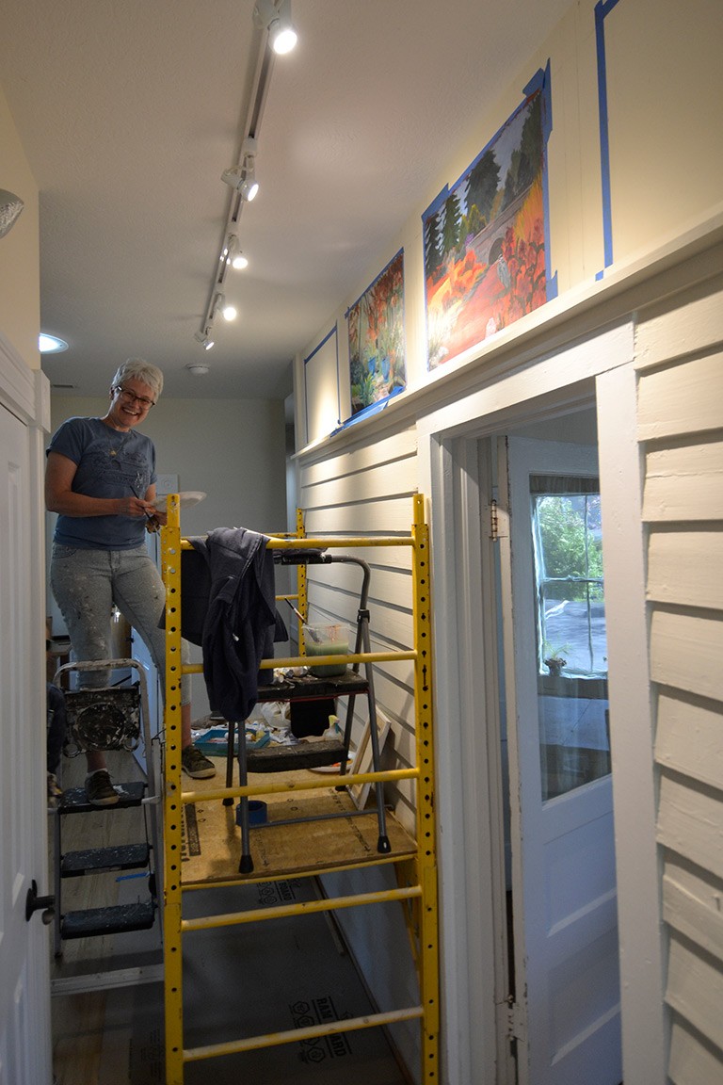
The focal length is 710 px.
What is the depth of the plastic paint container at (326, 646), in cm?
222.7
